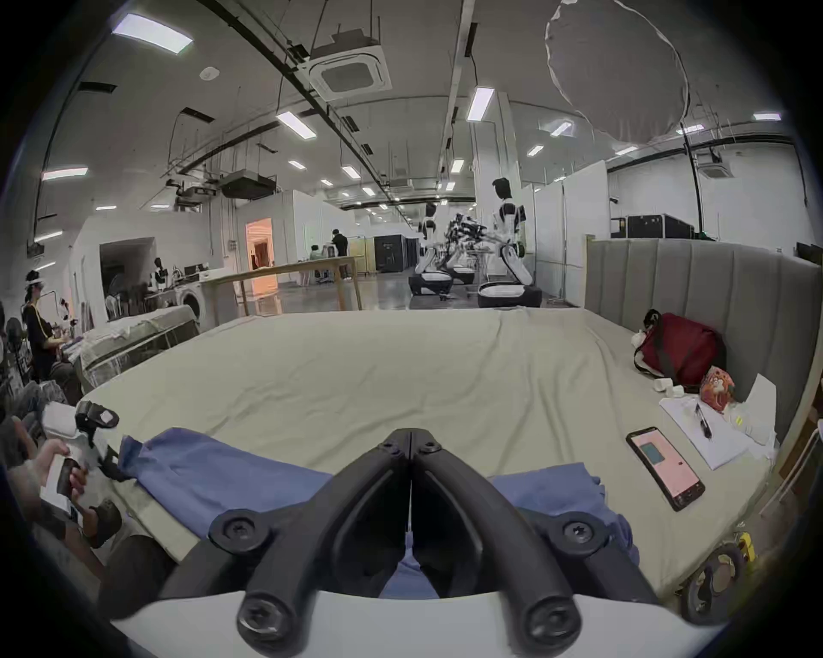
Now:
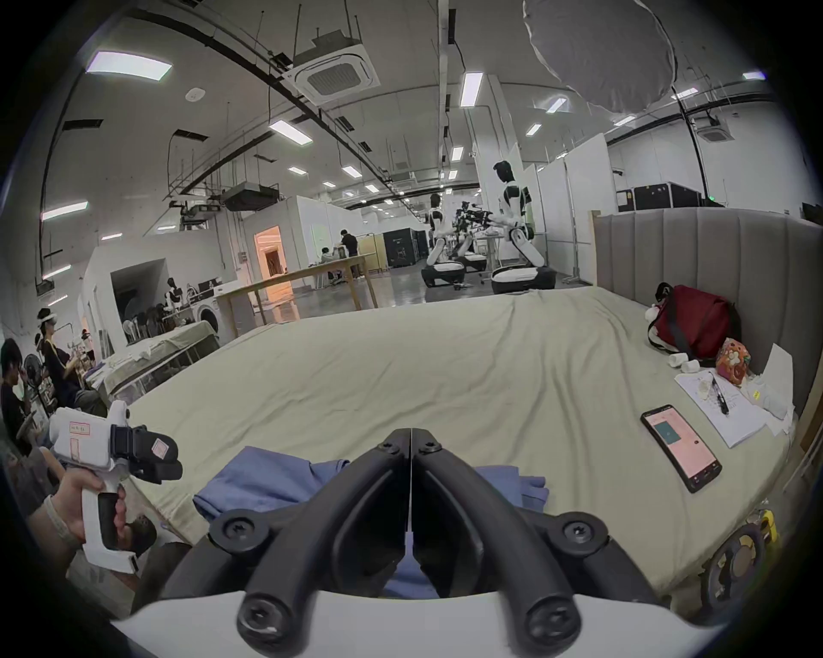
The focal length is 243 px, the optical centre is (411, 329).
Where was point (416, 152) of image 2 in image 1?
[416, 160]
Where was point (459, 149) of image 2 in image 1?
[460, 162]
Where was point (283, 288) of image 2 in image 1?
[269, 281]
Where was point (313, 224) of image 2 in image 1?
[306, 220]
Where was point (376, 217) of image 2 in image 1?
[369, 220]
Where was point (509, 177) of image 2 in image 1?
[507, 195]
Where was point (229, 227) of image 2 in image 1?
[222, 213]
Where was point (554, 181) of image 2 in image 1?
[549, 203]
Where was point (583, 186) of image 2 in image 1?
[578, 211]
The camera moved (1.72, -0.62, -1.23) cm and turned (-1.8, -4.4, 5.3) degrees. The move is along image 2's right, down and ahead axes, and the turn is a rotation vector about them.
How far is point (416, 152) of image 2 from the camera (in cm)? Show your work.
Match in image 1: (416, 160)
Lens distortion: too large to triangulate
Depth by eye ≈ 735.8 cm
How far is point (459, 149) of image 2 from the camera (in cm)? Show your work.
Match in image 1: (460, 162)
Lens distortion: too large to triangulate
Depth by eye ≈ 568.7 cm
